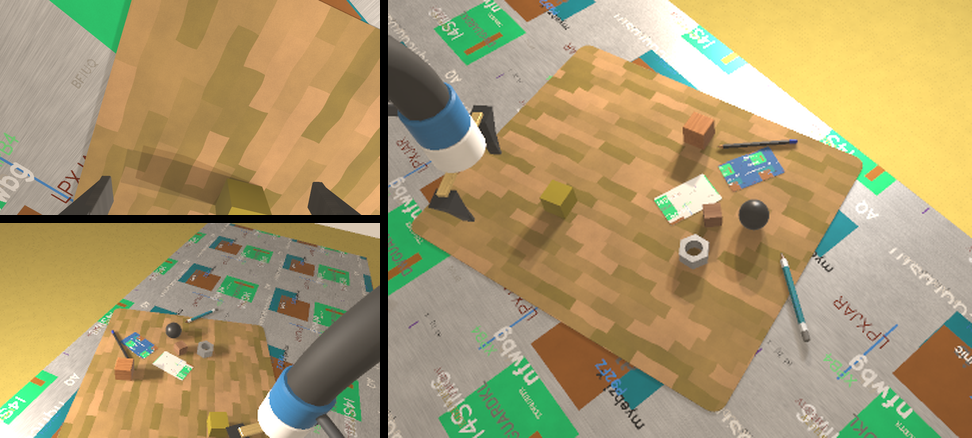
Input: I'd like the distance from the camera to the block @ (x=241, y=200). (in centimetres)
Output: Close to 21.7 centimetres.
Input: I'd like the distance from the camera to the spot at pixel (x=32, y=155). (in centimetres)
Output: Close to 23.4 centimetres.
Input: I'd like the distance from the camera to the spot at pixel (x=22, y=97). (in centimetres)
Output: Close to 21.1 centimetres.
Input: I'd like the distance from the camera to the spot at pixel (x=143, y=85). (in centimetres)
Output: Close to 20.3 centimetres.
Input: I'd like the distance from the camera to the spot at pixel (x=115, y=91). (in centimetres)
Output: Close to 20.5 centimetres.
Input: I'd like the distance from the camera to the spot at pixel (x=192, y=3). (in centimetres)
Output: Close to 17.8 centimetres.
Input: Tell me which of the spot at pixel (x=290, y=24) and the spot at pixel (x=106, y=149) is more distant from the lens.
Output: The spot at pixel (x=106, y=149) is further.
